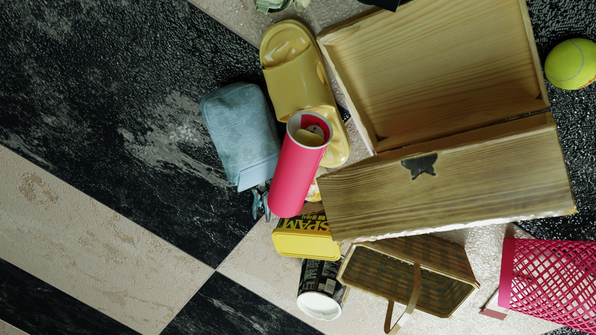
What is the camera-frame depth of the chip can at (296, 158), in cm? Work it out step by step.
Opposite edges: (316, 112), (273, 214)
Actual span across the view: about 18.4 cm
Span in the image = sqrt((316 - 273)^2 + (214 - 112)^2) = 111 px
Focal length: about 430 px
Distance from the camera = focal length * actual span / span in the image = 430 * 18.4 / 111 = 71.3 cm
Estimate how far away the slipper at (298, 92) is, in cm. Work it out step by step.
Opposite edges: (279, 21), (327, 168)
Actual span across the view: about 24.9 cm
Span in the image = sqrt((327 - 279)^2 + (168 - 21)^2) = 155 px
Distance from the camera = focal length * actual span / span in the image = 430 * 24.9 / 155 = 69.1 cm
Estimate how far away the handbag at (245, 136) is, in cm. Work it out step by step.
Opposite edges: (224, 86), (263, 182)
Actual span across the view: about 18.6 cm
Span in the image = sqrt((263 - 224)^2 + (182 - 86)^2) = 104 px
Distance from the camera = focal length * actual span / span in the image = 430 * 18.6 / 104 = 76.9 cm
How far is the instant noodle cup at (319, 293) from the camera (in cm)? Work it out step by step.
Opposite edges: (323, 260), (323, 320)
Actual span across the view: about 14.0 cm
Span in the image = 320 - 260 = 60 px
Distance from the camera = focal length * actual span / span in the image = 430 * 14.0 / 60 = 100.3 cm
